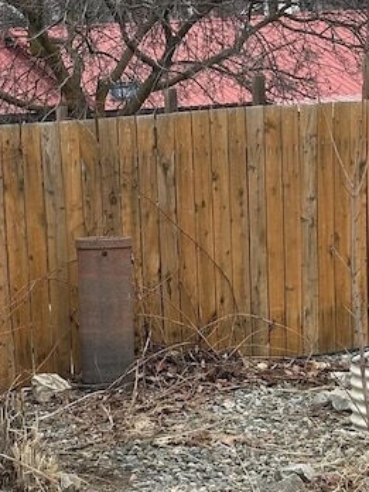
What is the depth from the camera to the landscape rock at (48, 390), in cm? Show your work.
Edge pixels: (30, 387), (71, 387)
True size across the view ~ 25.4 cm
Size in pixels = 71 - 30 = 41 px
Focal length ~ 1340 px
Depth = focal length * true size / size in pixels = 1340 * 25.4 / 41 = 830.1 cm
